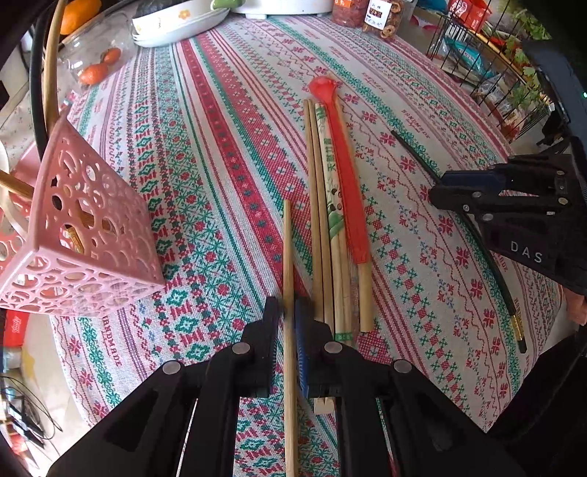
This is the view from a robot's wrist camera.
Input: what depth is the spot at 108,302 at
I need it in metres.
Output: 0.102 m.
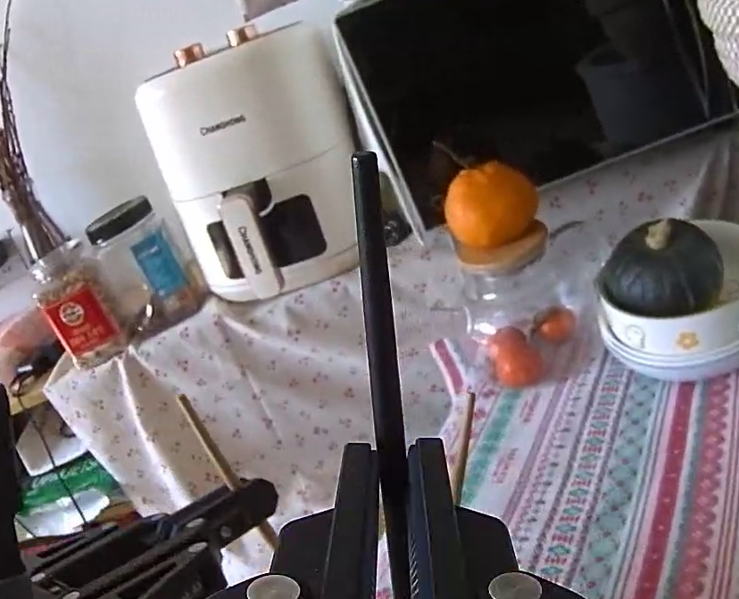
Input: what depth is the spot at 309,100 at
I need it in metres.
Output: 0.721 m.
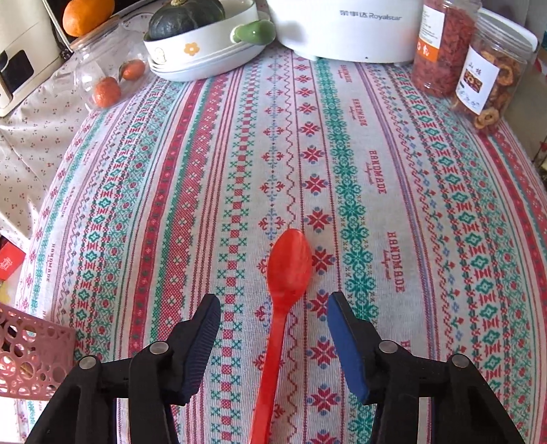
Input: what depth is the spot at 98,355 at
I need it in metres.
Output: 0.141 m.
